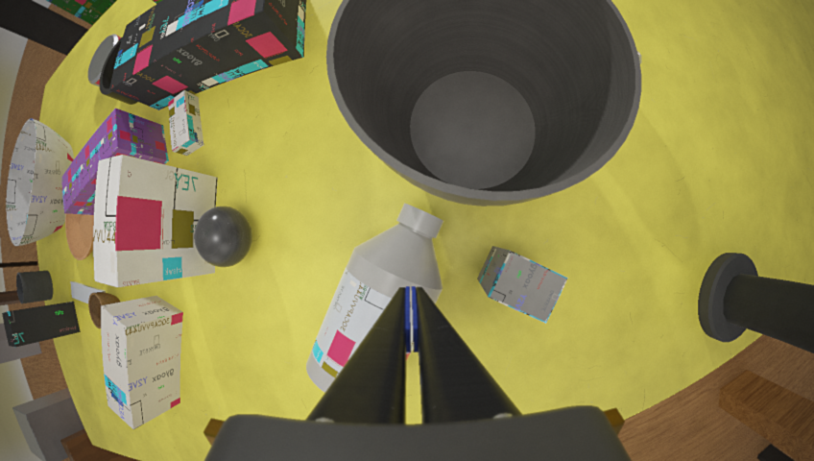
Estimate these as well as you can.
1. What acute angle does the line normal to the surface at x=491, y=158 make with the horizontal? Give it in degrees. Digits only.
90
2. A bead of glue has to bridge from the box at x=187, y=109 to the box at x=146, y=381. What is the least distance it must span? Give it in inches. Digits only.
6
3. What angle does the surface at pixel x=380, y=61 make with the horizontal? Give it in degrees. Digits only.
82
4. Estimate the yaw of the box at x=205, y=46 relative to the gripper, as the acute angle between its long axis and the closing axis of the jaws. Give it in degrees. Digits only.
4
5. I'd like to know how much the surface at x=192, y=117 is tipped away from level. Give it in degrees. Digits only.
90
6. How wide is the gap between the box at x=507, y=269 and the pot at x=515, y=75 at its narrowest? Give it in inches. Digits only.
1
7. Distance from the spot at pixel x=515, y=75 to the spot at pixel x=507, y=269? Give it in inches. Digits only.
6
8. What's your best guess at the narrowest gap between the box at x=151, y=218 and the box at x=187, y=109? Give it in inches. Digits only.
1
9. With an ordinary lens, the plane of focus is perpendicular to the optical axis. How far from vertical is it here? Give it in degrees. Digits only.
82
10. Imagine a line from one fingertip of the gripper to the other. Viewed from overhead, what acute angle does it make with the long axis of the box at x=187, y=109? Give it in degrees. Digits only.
73
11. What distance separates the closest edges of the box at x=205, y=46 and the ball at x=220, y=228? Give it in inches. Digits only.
6
